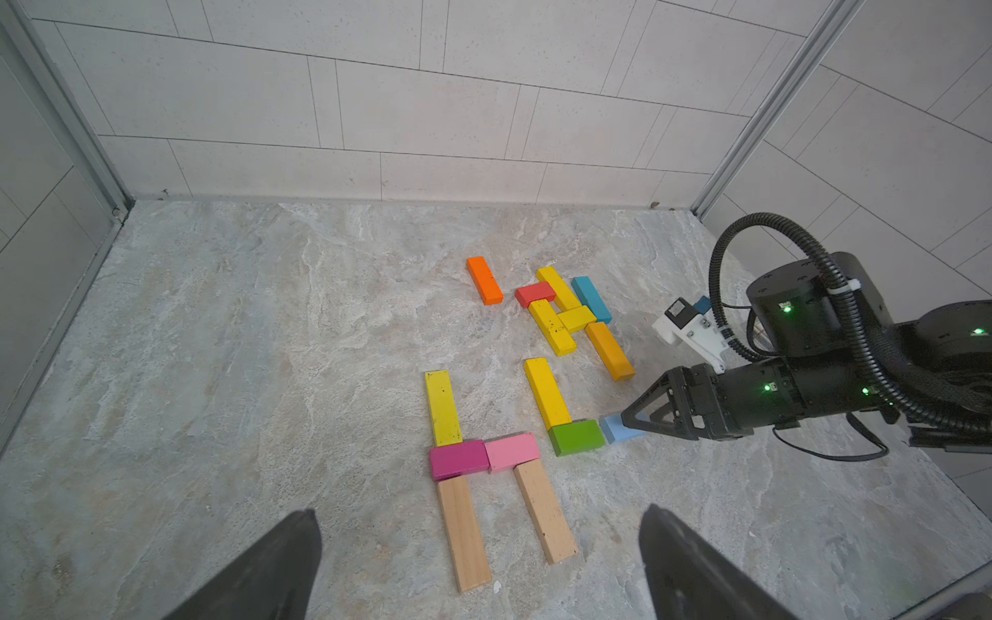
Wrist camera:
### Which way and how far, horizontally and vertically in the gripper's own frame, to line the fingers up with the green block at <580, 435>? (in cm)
right: 11.4, down: 20.1

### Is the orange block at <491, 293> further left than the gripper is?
no

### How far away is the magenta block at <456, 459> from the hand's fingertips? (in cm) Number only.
27.7

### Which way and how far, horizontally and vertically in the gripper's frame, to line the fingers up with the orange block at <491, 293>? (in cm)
right: 1.4, down: 10.6

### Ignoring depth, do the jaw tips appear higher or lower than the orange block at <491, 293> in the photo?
lower

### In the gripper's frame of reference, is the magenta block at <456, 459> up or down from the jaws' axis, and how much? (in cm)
down: 19.1

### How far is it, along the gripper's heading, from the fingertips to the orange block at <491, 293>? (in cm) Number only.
41.5

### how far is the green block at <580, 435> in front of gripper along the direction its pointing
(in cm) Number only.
24.1

